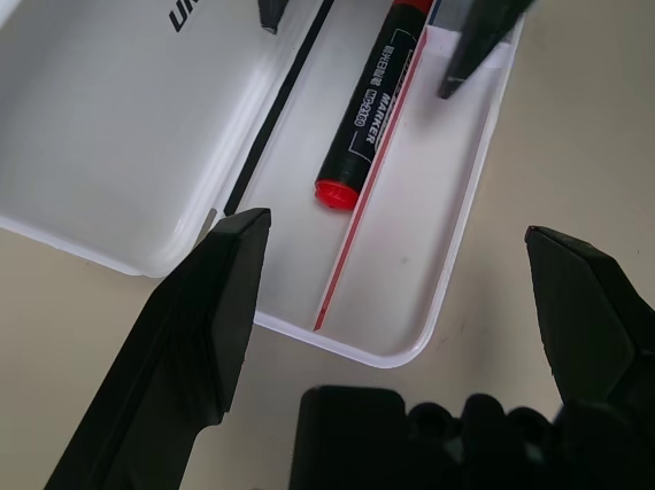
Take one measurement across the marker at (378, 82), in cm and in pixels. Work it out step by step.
Actual size ≈ 1.6 cm
Endpoints: (361, 76), (399, 91)
Size in pixels = √((399 − 361)² + (91 − 76)²) = 41 px
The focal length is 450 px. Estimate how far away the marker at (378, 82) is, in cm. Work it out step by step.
Depth = focal length × actual size ÷ size in pixels = 450 × 1.6 ÷ 41 = 17.6 cm
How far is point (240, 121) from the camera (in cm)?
17.8
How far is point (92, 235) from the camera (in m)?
0.126
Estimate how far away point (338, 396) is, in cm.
6.6
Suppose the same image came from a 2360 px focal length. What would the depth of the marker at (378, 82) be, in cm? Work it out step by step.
Depth = focal length × actual size ÷ size in pixels = 2360 × 1.6 ÷ 41 = 92.1 cm
